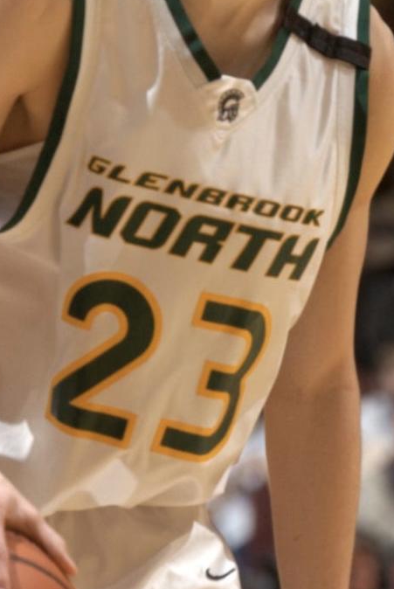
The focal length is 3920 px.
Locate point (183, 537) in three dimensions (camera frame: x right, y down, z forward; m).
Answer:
(-0.02, 0.34, 5.50)

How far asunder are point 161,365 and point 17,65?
53cm

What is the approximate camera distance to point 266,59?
18.0ft

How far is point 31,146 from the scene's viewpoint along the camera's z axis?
5.28m

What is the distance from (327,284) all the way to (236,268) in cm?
42

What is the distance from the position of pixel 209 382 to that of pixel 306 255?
241 mm

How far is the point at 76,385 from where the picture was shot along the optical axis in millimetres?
5312

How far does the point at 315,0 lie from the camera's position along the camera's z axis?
5616 millimetres

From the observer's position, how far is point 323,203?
5.52 meters

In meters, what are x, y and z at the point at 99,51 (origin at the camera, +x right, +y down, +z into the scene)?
(-0.13, -0.33, 5.27)

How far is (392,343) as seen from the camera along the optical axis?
1756 cm

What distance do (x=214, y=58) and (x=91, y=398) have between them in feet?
1.72

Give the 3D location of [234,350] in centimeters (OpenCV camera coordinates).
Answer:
(5, 8, 542)

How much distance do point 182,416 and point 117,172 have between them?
1.17ft

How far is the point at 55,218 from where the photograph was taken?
532cm

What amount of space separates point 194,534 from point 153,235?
1.57ft

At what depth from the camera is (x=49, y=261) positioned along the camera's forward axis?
17.5 ft

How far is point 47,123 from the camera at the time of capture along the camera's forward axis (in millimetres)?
5277
